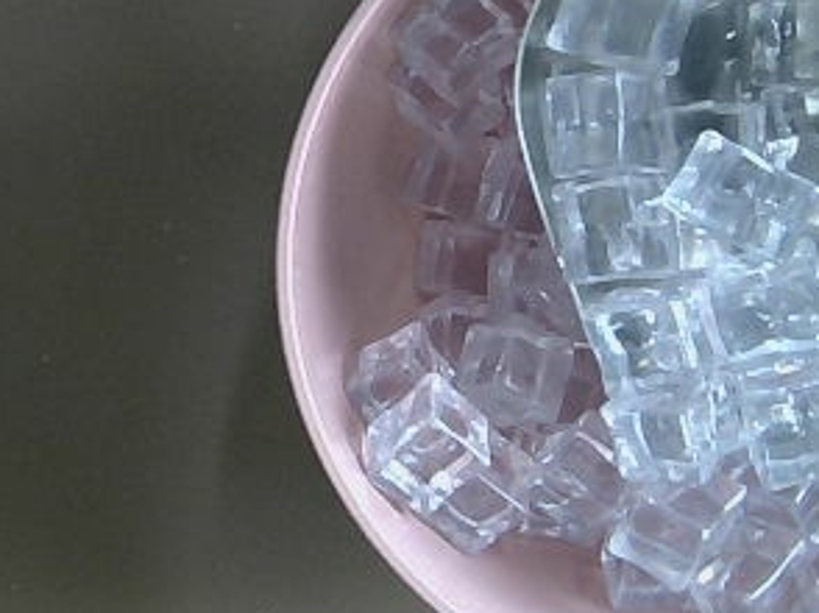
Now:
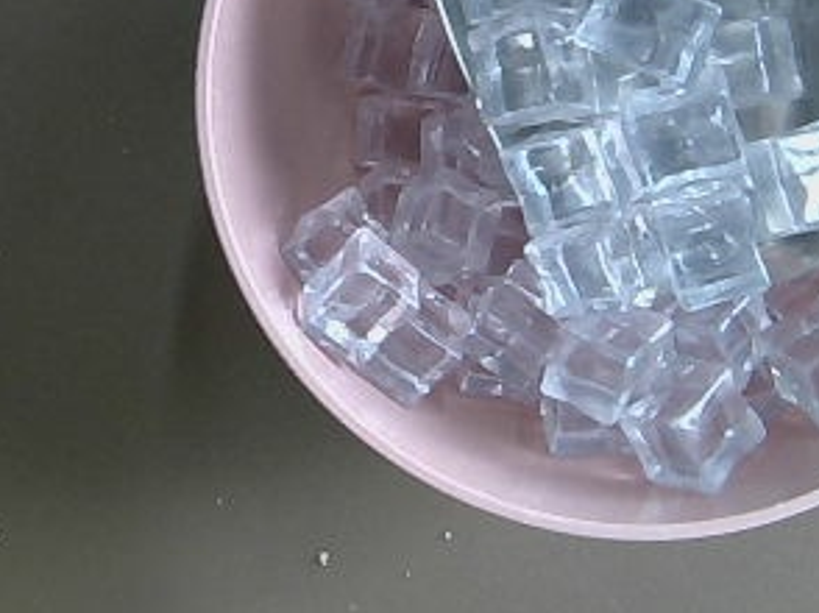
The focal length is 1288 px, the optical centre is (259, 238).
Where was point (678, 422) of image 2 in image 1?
[750, 597]
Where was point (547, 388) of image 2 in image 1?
[613, 547]
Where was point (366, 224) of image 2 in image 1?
[436, 367]
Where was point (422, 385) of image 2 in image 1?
[484, 533]
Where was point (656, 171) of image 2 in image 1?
[740, 341]
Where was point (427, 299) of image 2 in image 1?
[496, 450]
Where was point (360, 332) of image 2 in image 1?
[424, 478]
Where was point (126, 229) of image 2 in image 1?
[179, 339]
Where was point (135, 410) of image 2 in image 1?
[180, 524]
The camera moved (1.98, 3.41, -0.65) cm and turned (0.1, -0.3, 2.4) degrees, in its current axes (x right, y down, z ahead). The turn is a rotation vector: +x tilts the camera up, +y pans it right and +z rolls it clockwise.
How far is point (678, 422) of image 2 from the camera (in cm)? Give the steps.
In image 1: (750, 597)
Lens distortion: small
With the camera's turn undone = (750, 597) rotated by (-0.1, 0.3, -2.4) degrees = (773, 579)
Disparity in y = 579 − 422 = 157 px
Pixels from centre = 579 − 238 = 341 px
Depth = (focal length × move down − pixels from centre × move ahead) ÷ disparity = (1288 × 3.41 − 341 × (-0.65)) ÷ 157 = (4392.08 − (-221.65)) ÷ 157 = 4613.73 ÷ 157 = 29.4 cm
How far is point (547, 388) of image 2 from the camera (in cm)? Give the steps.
In image 1: (613, 547)
Lens distortion: small
With the camera's turn undone = (613, 547) rotated by (-0.1, 0.3, -2.4) degrees = (633, 535)
Disparity in y = 535 − 388 = 147 px
Pixels from centre = 535 − 238 = 297 px
Depth = (focal length × move down − pixels from centre × move ahead) ÷ disparity = (1288 × 3.41 − 297 × (-0.65)) ÷ 147 = (4392.08 − (-193.05)) ÷ 147 = 4585.13 ÷ 147 = 31.2 cm
